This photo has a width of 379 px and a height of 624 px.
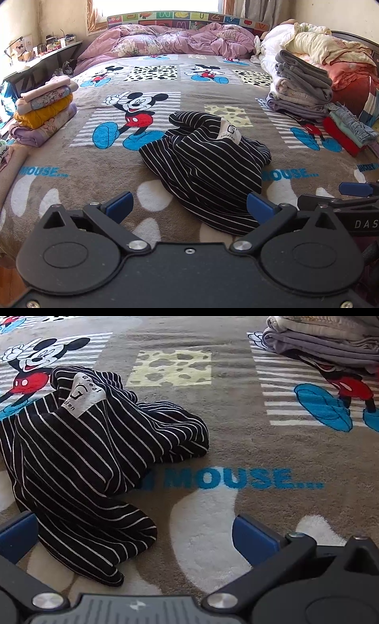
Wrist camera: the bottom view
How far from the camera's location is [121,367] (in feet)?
1.681

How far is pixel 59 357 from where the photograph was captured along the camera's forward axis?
21.73 inches

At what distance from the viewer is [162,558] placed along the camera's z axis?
0.278m

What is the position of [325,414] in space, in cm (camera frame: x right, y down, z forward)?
(20.8, -7.7, 40.8)

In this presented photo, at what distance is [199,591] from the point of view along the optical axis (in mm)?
256

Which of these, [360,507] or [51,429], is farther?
[360,507]

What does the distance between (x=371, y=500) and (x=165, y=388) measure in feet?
1.131

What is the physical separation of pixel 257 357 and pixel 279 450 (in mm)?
248

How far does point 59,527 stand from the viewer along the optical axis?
284 mm

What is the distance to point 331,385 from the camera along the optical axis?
0.467 meters

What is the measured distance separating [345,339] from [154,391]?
0.389 meters

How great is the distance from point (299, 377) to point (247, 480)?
0.842 ft

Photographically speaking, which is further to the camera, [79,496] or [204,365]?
[204,365]

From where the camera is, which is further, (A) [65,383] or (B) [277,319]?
(B) [277,319]

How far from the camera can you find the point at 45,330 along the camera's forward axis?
0.699m

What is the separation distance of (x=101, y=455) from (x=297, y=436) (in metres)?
0.257

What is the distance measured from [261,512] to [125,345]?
1.485ft

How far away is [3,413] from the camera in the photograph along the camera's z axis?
1.394 ft

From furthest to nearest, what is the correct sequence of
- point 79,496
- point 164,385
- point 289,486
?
point 164,385
point 289,486
point 79,496

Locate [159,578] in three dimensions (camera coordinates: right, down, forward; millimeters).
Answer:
(-25, 101, 265)

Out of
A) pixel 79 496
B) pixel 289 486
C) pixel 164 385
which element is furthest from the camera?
pixel 164 385

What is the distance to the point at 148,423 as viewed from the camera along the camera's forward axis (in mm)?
307

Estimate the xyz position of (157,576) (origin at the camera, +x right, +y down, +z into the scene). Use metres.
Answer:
(-0.027, 0.100, 0.265)
